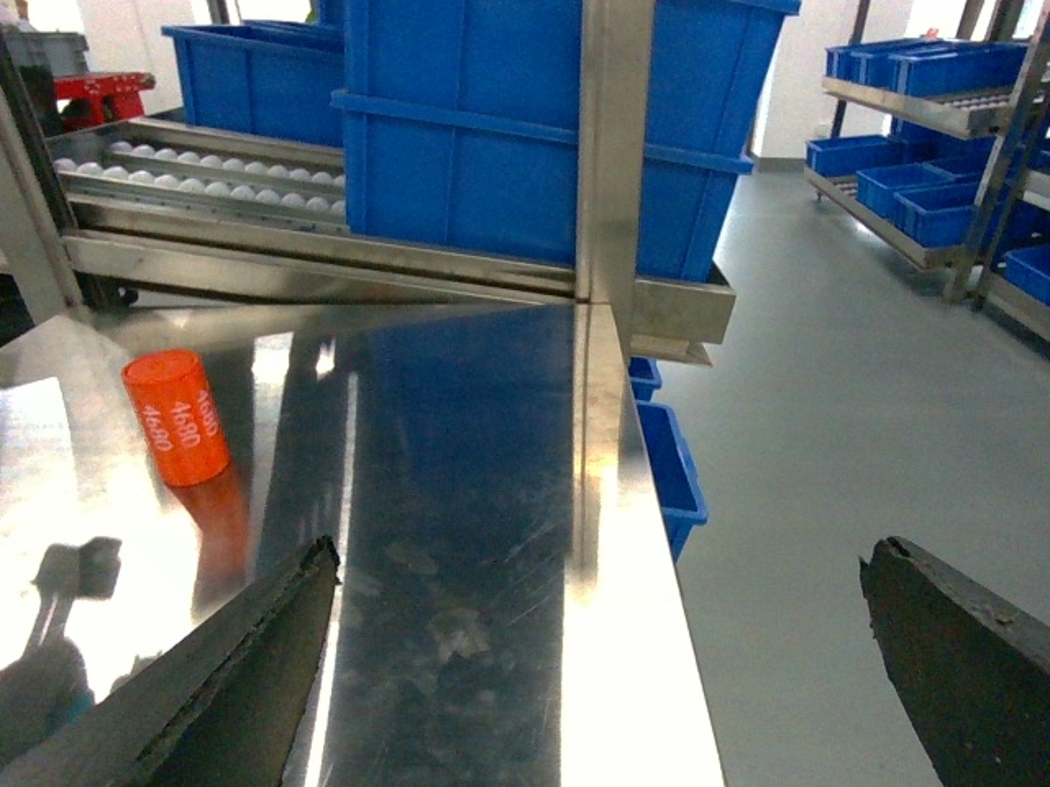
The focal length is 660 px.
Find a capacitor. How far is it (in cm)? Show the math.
Location: (178, 418)
Opposite edges: (154, 351), (205, 481)
Size in pixels = sqrt((205 - 154)**2 + (481 - 351)**2) = 140 px
Real size ~ 9.3 cm
Distance from the camera = focal length * real size / size in pixels = 660 * 9.3 / 140 = 43.8 cm
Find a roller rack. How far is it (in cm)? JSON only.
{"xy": [248, 164], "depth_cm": 110.3}
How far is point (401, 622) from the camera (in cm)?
34.7
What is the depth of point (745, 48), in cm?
67.3
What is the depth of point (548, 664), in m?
0.323
